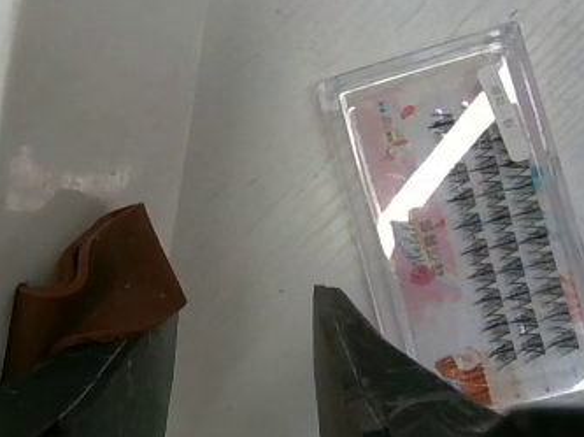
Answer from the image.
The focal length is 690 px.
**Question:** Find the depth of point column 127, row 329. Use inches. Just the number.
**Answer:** 4.4

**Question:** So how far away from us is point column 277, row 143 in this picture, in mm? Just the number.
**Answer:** 232

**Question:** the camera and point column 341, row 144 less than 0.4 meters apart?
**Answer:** Yes.

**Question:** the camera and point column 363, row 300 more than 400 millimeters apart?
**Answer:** No.

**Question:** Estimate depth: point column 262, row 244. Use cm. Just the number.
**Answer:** 23.2

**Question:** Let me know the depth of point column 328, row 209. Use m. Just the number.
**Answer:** 0.228

